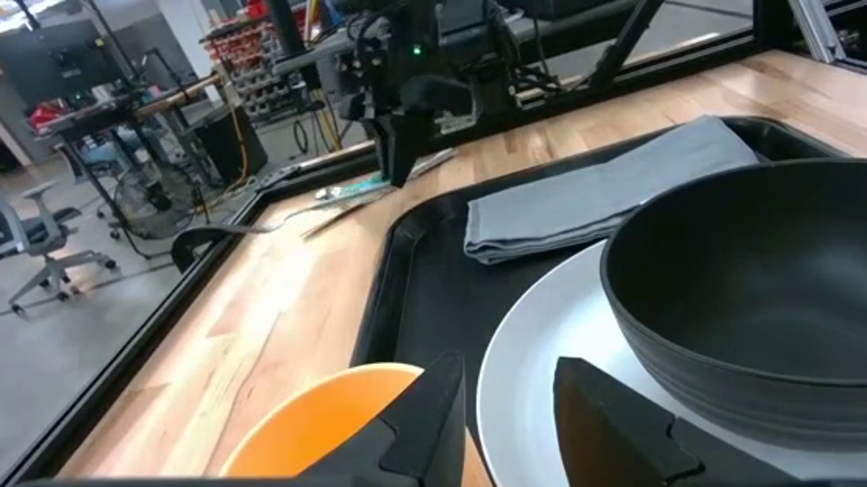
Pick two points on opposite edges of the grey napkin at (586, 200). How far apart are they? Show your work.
Actual size: about 24.8 cm
Endpoints: (464, 246), (743, 143)
Apparent size = sqrt((743 - 464)^2 + (246 - 143)^2) = 297 px
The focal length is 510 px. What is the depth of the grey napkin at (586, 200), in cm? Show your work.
Distance from the camera = focal length * actual size / apparent size = 510 * 24.8 / 297 = 42.6 cm
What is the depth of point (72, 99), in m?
3.365
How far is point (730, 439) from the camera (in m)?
0.207
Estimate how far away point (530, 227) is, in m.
0.412
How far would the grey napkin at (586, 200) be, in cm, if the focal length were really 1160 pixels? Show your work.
Distance from the camera = focal length * actual size / apparent size = 1160 * 24.8 / 297 = 96.9 cm
